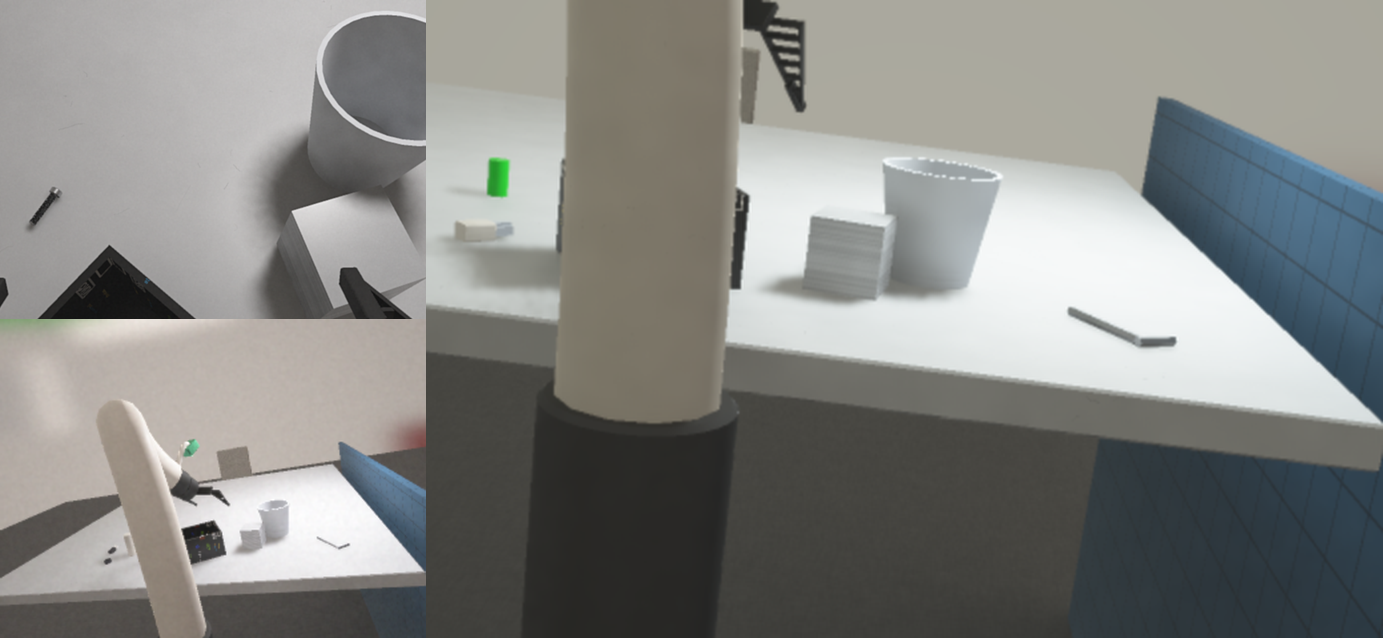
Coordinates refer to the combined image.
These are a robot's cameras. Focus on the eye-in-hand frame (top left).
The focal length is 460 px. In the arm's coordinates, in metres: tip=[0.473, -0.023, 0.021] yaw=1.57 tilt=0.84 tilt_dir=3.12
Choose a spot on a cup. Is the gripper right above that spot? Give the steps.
Cup: pixel (389, 97)
Spot straight below the gripper: (179, 313)
Offset right in the image ~ 0.138 m
Offset up in the image ~ 0.142 m
Image right, in the arm's axes = (cos(yaw), sin(yaw)) = (cos(1.57), sin(1.57)) = (0.001, 1.000)
Image up, in the arm's axes = (-sin(yaw), cos(yaw)) = (-1.000, 0.001)
Move = offset right * image right + offset up * image up = 0.138 * (0.001, 1.000) + 0.142 * (-1.000, 0.001) = (-0.142, 0.138) m
Target = tip + move = (0.473, -0.023) + (-0.142, 0.138) = (0.331, 0.115) m
Distance to move = sqrt((-0.142)**2 + 0.138**2) = 0.198 m
Lined up (within 0.02 m)? 0.198 >= 0.02, so no
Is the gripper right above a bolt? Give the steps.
Bolt: pixel (46, 205)
Spot straight below the gripper: (179, 313)
Offset right in the image ~ -0.085 m
Offset up in the image ~ 0.080 m
Image right, in the arm's axes = (cos(yaw), sin(yaw)) = (cos(1.57), sin(1.57)) = (0.001, 1.000)
Image up, in the arm's axes = (-sin(yaw), cos(yaw)) = (-1.000, 0.001)
Move = offset right * image right + offset up * image up = -0.085 * (0.001, 1.000) + 0.080 * (-1.000, 0.001) = (-0.080, -0.085) m
Target = tip + move = (0.473, -0.023) + (-0.080, -0.085) = (0.393, -0.108) m
Distance to move = sqrt((-0.080)**2 + (-0.085)**2) = 0.117 m
Lined up (within 0.02 m)? 0.117 >= 0.02, so no
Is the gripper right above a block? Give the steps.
Block: pixel (347, 242)
Spot straight below the gripper: (179, 313)
Offset right in the image ~ 0.084 m
Offset up in the image ~ 0.035 m
Image right, in the arm's axes = (cos(yaw), sin(yaw)) = (cos(1.57), sin(1.57)) = (0.001, 1.000)
Image up, in the arm's axes = (-sin(yaw), cos(yaw)) = (-1.000, 0.001)
Move = offset right * image right + offset up * image up = 0.084 * (0.001, 1.000) + 0.035 * (-1.000, 0.001) = (-0.035, 0.084) m
Target = tip + move = (0.473, -0.023) + (-0.035, 0.084) = (0.438, 0.061) m
Distance to move = sqrt((-0.035)**2 + 0.084**2) = 0.091 m
Lined up (within 0.02 m)? 0.091 >= 0.02, so no
